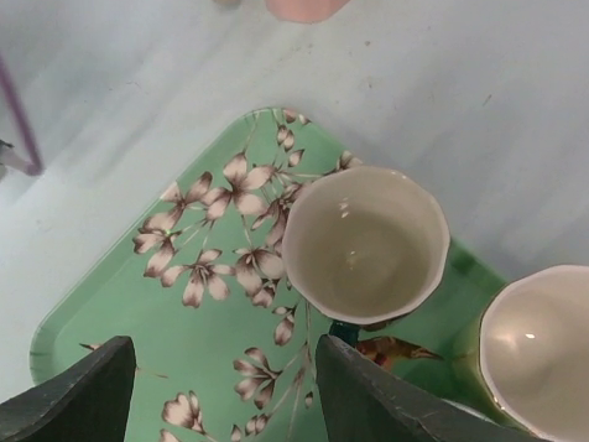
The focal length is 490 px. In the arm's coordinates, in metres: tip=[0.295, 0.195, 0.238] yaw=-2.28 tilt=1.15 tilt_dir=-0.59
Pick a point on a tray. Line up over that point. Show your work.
Tray: pixel (227, 437)
Going straight down, the gripper lands at: (306, 383)
Offset right in the image ≈ -0.060 m
Offset up in the image ≈ -0.039 m
Image right, in the arm's axes = (cos(yaw), sin(yaw)) = (cos(-2.28), sin(-2.28)) = (-0.651, -0.759)
Image up, in the arm's axes = (-sin(yaw), cos(yaw)) = (0.759, -0.651)
Move = offset right × image right + offset up × image up = -0.060 × (-0.651, -0.759) + (-0.039) × (0.759, -0.651) = (0.009, 0.071) m
New position = tip + move = (0.295, 0.195) + (0.009, 0.071) = (0.304, 0.266) m
Distance to move = √(0.009² + 0.071²) = 0.072 m
Already lined up (within 0.02 m)? 0.072 ≥ 0.02, so no
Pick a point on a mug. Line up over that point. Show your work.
Mug: pixel (537, 357)
Going straight down, the gripper lands at: (306, 383)
Offset right in the image ≈ 0.150 m
Offset up in the image ≈ 0.011 m
Image right, in the arm's axes = (cos(yaw), sin(yaw)) = (cos(-2.28), sin(-2.28)) = (-0.651, -0.759)
Image up, in the arm's axes = (-sin(yaw), cos(yaw)) = (0.759, -0.651)
Move = offset right × image right + offset up × image up = 0.150 × (-0.651, -0.759) + 0.011 × (0.759, -0.651) = (-0.089, -0.121) m
New position = tip + move = (0.295, 0.195) + (-0.089, -0.121) = (0.206, 0.074) m
Distance to move = √((-0.089)² + (-0.121)²) = 0.150 m
Already lined up (within 0.02 m)? 0.150 ≥ 0.02, so no
